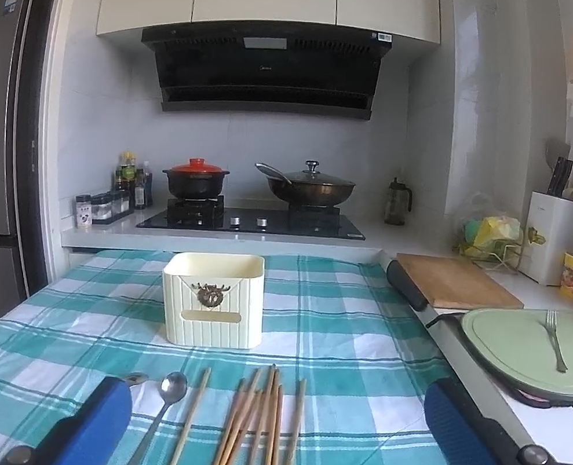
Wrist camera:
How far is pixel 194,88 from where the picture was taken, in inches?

53.9 inches

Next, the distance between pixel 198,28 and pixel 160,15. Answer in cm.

15.9 centimeters

